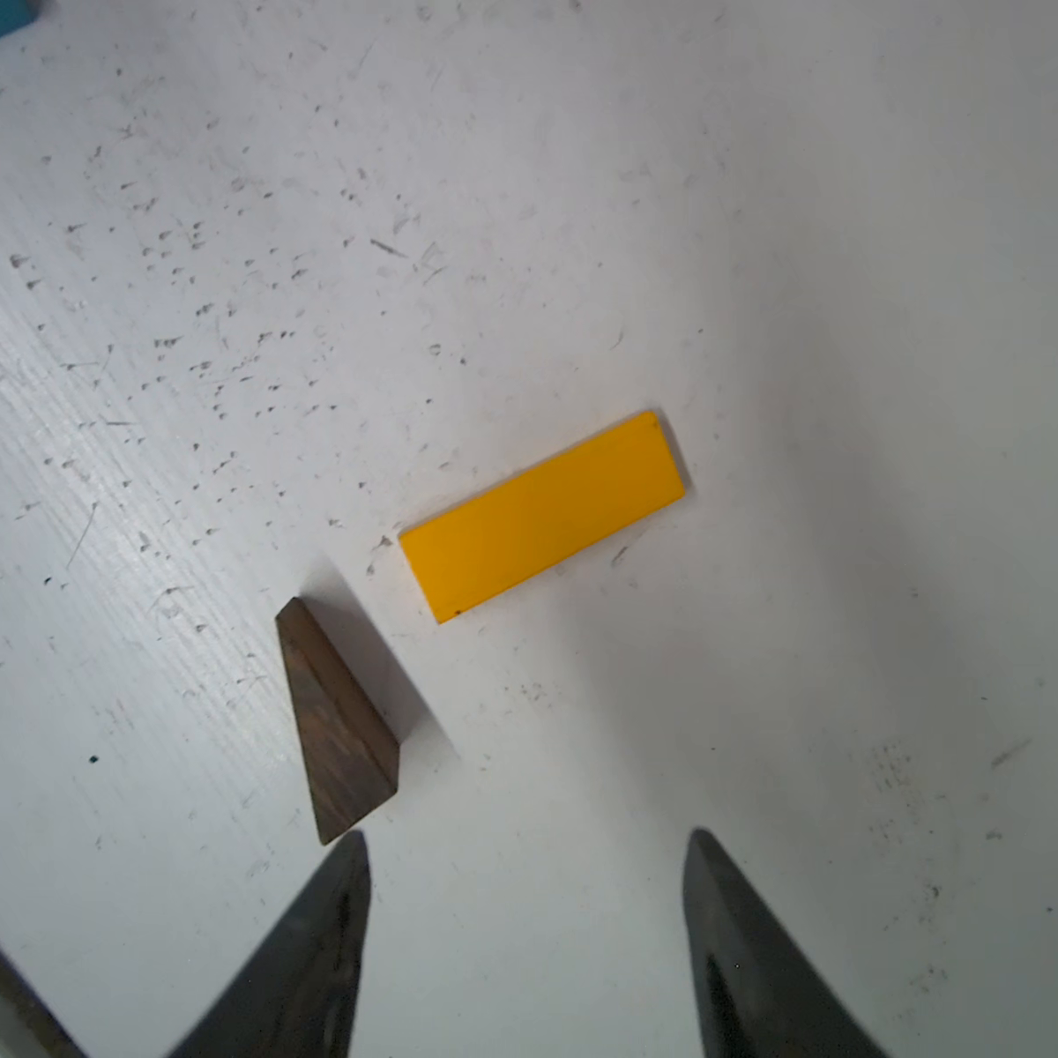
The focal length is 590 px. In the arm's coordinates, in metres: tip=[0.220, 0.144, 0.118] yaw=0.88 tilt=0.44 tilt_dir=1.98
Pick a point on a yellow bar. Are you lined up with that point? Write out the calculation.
Yellow bar: at (501, 538)
Where the gripper would land: (465, 658)
Gap right in the picture ≈ 0.010 m
Gap up in the picture ≈ 0.040 m
Picture right, in the arm's axes = (cos(yaw), sin(yaw)) = (cos(0.88), sin(0.88)) = (0.637, 0.771)
Picture up, in the arm's axes = (-sin(yaw), cos(yaw)) = (-0.771, 0.637)
Move = gap right * picture right + gap up * picture up = 0.010 * (0.637, 0.771) + 0.040 * (-0.771, 0.637) = (-0.024, 0.033) m
New position = tip + move = (0.220, 0.144) + (-0.024, 0.033) = (0.196, 0.177) m
Distance to move = sqrt((-0.024)^2 + 0.033^2) = 0.041 m
Lined up (within 0.02 m)? 0.041 >= 0.02, so no
